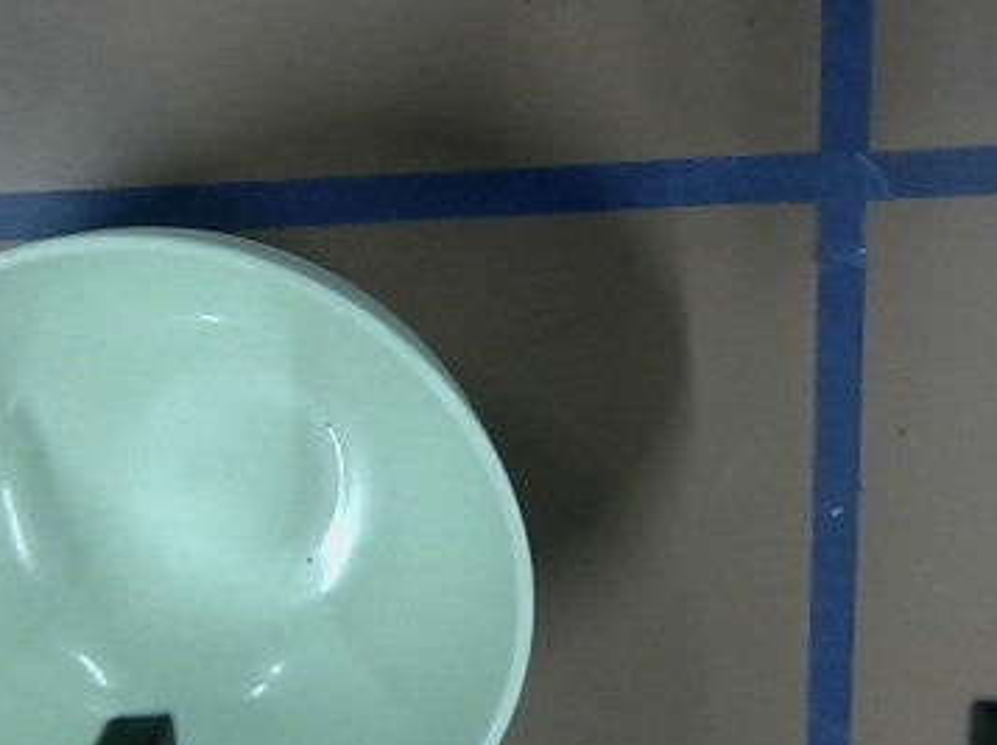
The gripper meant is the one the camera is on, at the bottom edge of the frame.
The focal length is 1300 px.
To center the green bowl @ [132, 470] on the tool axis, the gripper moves 3 in to the left and 0 in up.
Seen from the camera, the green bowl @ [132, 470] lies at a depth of 11 in.
